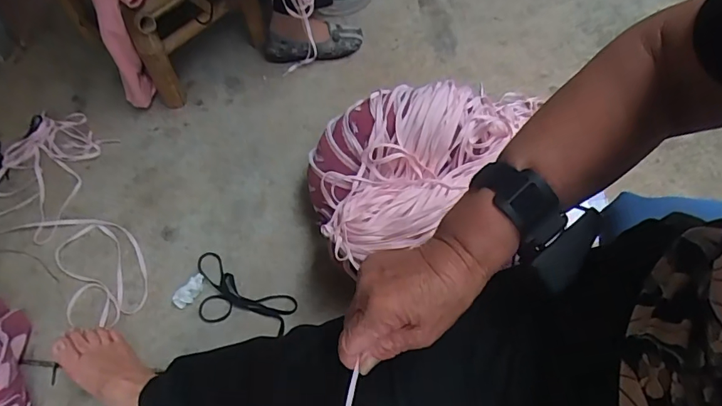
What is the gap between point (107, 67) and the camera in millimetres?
1115

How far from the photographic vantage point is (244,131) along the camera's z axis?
1010 mm

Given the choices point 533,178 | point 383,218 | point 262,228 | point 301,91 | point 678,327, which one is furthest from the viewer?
point 301,91

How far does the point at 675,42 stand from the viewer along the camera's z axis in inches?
11.47

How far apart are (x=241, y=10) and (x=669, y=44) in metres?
0.905

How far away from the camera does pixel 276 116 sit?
40.24 inches

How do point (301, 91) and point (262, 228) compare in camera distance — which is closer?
point (262, 228)

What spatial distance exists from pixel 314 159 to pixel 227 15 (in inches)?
17.20

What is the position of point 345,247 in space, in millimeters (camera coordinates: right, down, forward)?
(-23, 63, 663)

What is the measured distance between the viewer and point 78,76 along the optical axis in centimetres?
114.6

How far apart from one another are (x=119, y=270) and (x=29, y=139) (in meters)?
0.405

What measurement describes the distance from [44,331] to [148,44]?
0.545 m

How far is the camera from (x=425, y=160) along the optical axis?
73.4 centimetres

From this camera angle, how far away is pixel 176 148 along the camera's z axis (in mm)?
969

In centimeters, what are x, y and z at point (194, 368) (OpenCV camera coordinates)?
(-20.2, 20.1, 56.8)

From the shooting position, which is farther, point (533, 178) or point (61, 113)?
point (61, 113)

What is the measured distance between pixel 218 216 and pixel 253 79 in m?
0.374

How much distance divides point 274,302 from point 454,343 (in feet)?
1.624

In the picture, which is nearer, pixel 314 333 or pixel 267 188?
pixel 314 333

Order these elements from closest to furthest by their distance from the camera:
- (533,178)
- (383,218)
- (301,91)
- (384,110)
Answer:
(533,178) < (383,218) < (384,110) < (301,91)

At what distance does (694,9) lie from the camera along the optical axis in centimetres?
28.7

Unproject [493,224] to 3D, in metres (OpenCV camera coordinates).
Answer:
(0.089, 0.015, 0.314)

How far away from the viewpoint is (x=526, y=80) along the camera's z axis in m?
1.096
